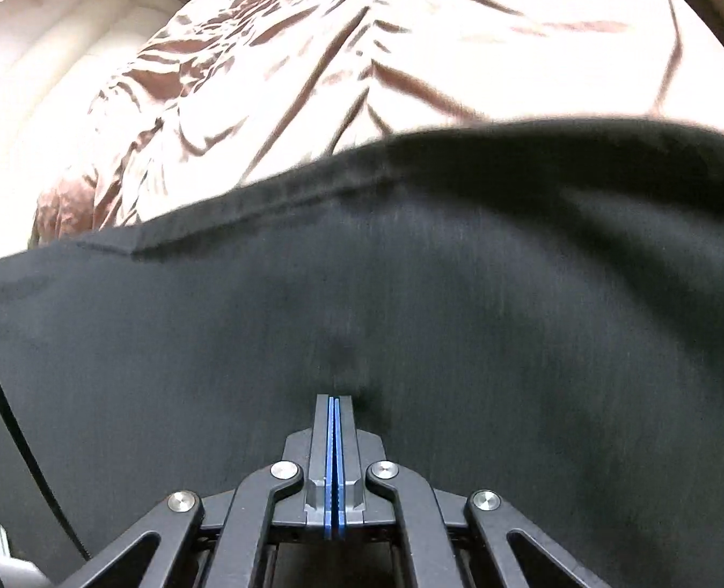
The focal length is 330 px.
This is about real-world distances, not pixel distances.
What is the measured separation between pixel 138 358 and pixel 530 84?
0.875 feet

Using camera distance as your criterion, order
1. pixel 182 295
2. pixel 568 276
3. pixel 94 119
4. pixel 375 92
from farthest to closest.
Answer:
pixel 94 119 > pixel 375 92 > pixel 182 295 > pixel 568 276

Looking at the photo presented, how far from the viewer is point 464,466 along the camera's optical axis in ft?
0.355

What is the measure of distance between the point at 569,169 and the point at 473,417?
0.110 metres

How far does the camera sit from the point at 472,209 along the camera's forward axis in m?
0.137

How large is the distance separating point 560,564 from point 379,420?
0.285 feet

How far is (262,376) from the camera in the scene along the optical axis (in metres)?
0.138

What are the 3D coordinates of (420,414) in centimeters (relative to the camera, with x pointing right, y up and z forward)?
(2.2, -4.4, 12.0)

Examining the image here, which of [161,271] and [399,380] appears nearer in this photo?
[399,380]

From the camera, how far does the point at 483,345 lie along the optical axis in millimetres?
123

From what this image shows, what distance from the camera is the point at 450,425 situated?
0.116m

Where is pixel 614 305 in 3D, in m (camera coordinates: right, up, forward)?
(0.098, -0.002, 0.104)

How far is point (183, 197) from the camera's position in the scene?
29.2 centimetres

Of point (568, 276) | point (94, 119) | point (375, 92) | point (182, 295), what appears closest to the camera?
point (568, 276)

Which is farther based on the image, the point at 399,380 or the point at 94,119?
the point at 94,119

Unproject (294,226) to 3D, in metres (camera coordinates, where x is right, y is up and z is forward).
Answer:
(-0.031, 0.032, 0.157)

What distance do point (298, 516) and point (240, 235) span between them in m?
0.135

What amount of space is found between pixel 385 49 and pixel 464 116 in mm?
115

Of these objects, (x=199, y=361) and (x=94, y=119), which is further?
(x=94, y=119)

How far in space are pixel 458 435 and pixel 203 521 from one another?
9.1 cm

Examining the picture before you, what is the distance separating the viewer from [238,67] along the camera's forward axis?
0.331m

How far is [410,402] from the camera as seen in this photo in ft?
0.400

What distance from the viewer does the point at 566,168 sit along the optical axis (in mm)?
119
